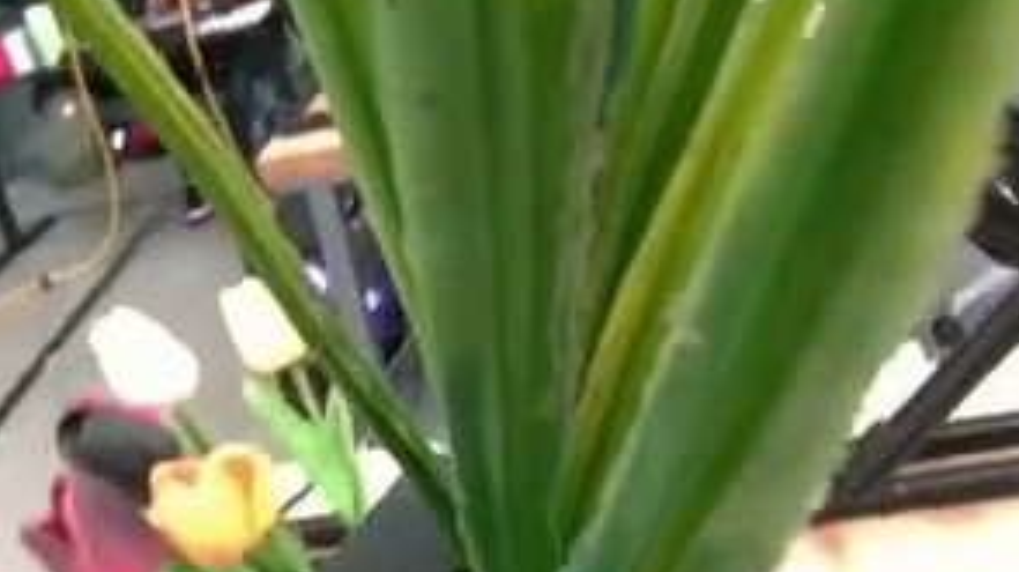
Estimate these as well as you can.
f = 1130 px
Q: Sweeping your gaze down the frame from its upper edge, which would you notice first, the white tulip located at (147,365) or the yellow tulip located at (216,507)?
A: the white tulip
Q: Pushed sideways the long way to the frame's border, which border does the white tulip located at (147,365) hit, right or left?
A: right
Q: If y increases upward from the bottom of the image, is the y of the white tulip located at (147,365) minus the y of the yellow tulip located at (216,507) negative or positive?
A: positive
